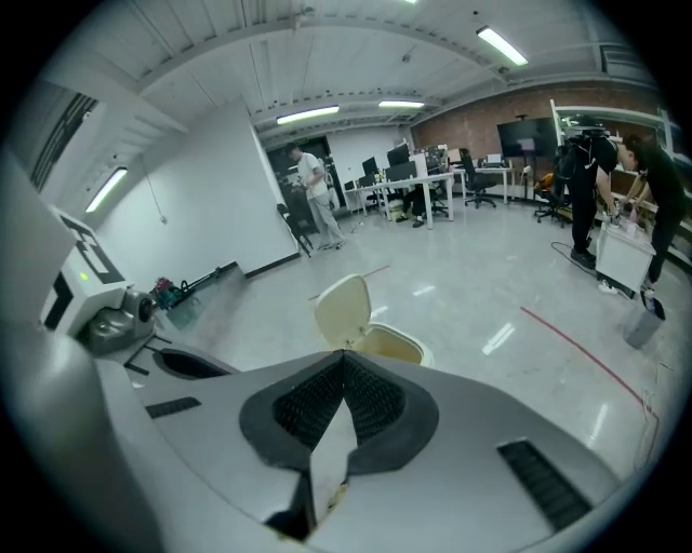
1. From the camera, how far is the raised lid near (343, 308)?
46 cm
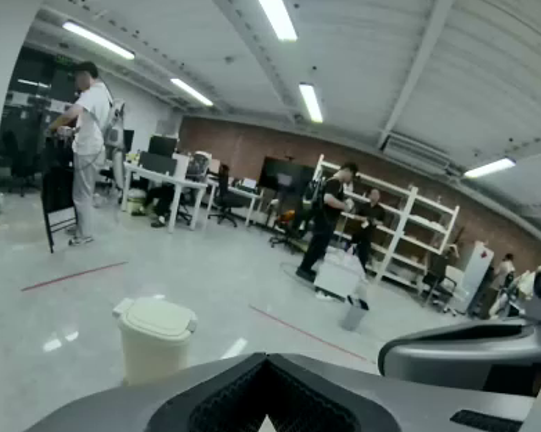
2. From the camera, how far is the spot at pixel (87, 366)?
57 cm
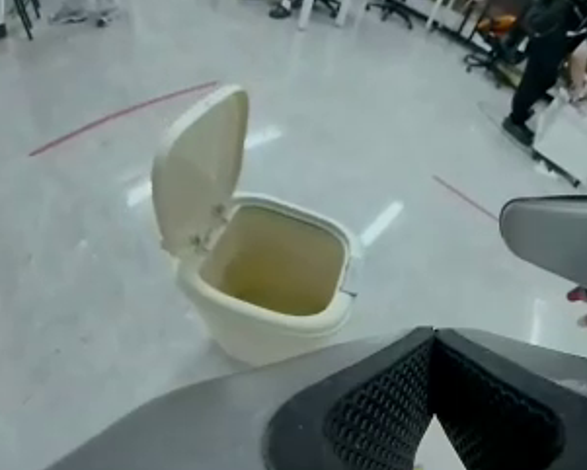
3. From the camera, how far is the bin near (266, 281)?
74 cm
